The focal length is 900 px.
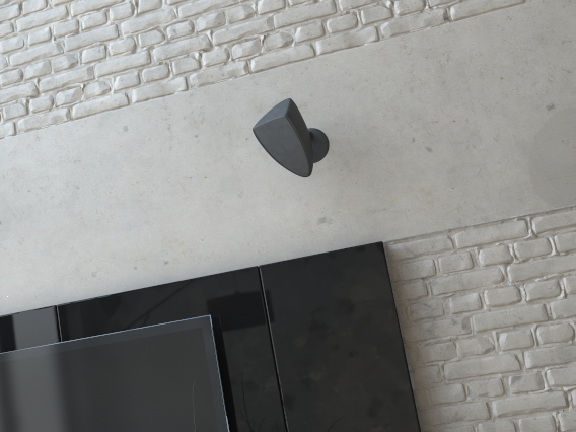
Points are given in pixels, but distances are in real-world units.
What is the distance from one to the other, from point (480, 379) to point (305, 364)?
2.06 ft

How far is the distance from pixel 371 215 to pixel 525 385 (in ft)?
2.69

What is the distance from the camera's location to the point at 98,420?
11.4 ft

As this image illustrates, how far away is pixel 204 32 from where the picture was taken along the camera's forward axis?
12.2 feet

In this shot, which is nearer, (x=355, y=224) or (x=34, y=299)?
(x=355, y=224)

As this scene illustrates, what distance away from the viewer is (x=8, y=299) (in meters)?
3.79

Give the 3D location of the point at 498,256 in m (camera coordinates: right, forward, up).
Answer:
(0.76, 3.37, -0.14)

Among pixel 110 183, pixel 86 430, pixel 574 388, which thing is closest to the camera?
pixel 574 388

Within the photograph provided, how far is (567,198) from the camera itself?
3.34 meters

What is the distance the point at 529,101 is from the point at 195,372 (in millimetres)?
1604

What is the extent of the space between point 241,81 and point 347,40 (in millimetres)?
454

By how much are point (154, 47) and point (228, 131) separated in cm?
51

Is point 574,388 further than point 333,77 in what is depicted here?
No

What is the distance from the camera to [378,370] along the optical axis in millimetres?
3326

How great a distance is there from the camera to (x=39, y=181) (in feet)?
12.5

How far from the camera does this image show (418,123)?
11.4 feet

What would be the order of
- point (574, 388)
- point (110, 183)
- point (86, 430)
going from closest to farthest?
1. point (574, 388)
2. point (86, 430)
3. point (110, 183)

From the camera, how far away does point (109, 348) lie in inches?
138

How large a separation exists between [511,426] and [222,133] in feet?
5.10

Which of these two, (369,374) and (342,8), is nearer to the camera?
(369,374)

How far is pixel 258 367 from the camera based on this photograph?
3425mm

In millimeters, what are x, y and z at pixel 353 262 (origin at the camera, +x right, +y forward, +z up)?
(241, 3389, -171)

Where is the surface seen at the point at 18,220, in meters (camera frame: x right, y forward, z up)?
(-1.17, 3.82, -0.02)
